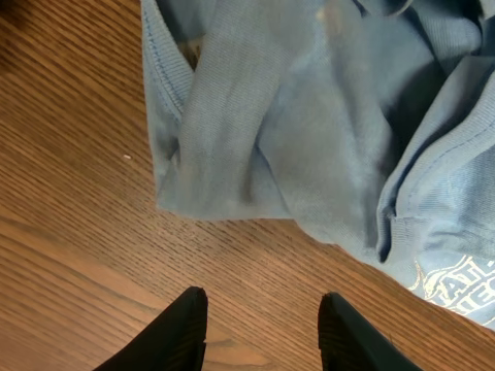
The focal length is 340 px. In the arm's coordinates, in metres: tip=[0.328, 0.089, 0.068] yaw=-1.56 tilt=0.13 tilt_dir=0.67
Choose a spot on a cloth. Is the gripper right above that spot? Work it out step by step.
Cloth: at (357, 122)
Where the gripper would land: (274, 211)
Offset right in the image ≈ 0.034 m
Offset up in the image ≈ 0.042 m
Image right, in the arm's axes = (cos(yaw), sin(yaw)) = (cos(-1.56), sin(-1.56)) = (0.011, -1.000)
Image up, in the arm's axes = (-sin(yaw), cos(yaw)) = (1.000, 0.011)
Move = offset right * image right + offset up * image up = 0.034 * (0.011, -1.000) + 0.042 * (1.000, 0.011) = (0.042, -0.034) m
Goal = tip + move = (0.328, 0.089) + (0.042, -0.034) = (0.370, 0.055) m
Length of the move = sqrt(0.042^2 + (-0.034)^2) = 0.054 m
Lined up (within 0.02 m)? 0.054 >= 0.02, so no
